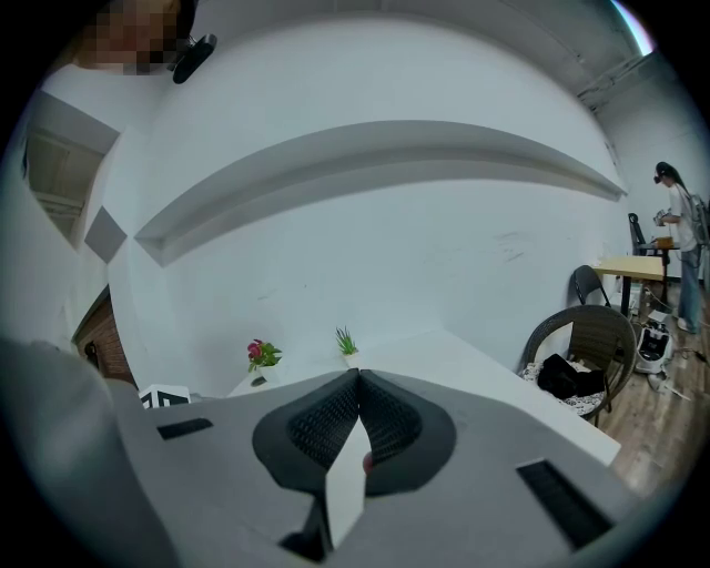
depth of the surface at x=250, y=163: 16.7 in
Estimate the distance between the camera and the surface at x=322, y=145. 17.9 in
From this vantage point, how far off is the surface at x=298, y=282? 22.7 in
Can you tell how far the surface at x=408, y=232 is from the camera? 22.7 in
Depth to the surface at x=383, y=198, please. 22.2 in
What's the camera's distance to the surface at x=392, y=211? 22.4 in
